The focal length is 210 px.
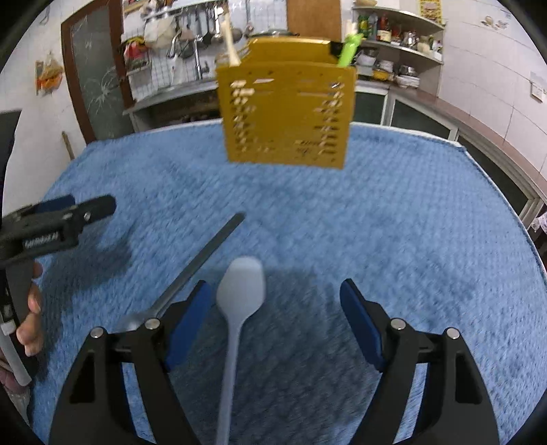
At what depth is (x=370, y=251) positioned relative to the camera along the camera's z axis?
0.164 metres

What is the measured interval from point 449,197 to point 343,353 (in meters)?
0.253

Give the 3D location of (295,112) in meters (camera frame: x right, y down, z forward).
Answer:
(0.024, -0.123, 0.207)

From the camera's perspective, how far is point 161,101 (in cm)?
80.9

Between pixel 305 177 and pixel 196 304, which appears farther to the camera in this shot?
pixel 305 177

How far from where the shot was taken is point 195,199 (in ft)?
0.708

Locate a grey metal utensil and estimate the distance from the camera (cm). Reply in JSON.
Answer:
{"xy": [197, 262], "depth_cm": 16.0}

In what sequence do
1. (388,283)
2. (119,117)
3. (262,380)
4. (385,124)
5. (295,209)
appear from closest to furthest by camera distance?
(262,380) → (388,283) → (295,209) → (385,124) → (119,117)

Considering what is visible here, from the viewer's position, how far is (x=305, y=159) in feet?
0.818

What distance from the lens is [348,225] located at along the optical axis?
18.5 cm

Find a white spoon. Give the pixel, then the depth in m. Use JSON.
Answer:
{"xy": [239, 301], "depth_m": 0.135}

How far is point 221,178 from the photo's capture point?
241 millimetres

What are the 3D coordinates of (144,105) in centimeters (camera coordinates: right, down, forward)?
(-65.4, -60.2, 79.6)

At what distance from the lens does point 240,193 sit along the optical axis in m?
0.220

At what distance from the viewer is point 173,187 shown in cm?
23.4

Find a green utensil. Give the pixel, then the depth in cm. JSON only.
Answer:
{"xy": [348, 51], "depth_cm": 17.7}

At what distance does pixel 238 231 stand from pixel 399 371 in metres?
0.160

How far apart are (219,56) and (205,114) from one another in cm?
55.0

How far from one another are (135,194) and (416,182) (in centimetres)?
37.4

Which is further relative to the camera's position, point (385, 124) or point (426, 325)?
point (385, 124)
